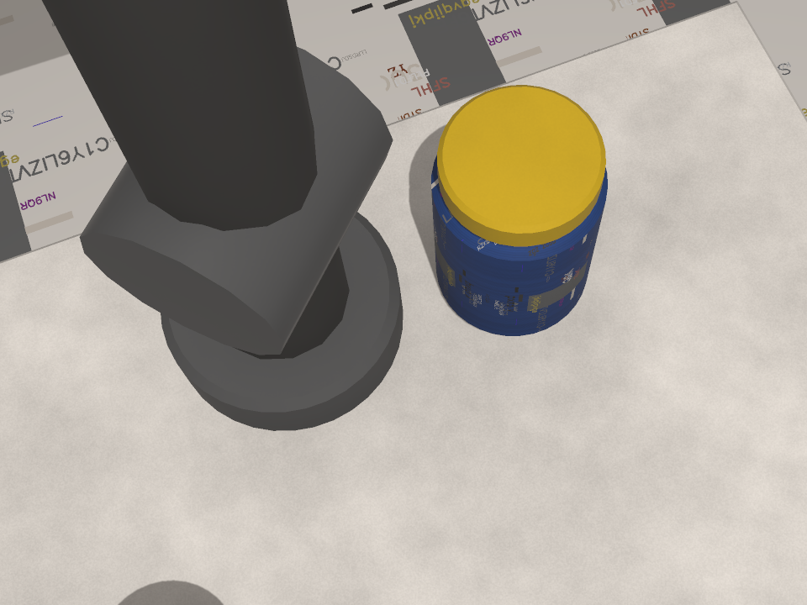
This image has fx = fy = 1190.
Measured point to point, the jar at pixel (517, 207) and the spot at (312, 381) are 113 mm apart.
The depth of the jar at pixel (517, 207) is 418 mm.
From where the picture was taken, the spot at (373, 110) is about 395 mm away.
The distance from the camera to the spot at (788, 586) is 468 mm.
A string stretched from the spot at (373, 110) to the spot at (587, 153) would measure 82 mm.
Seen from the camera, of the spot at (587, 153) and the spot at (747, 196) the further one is the spot at (747, 196).
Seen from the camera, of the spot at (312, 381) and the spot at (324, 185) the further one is the spot at (312, 381).
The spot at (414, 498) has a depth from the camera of 488 mm.
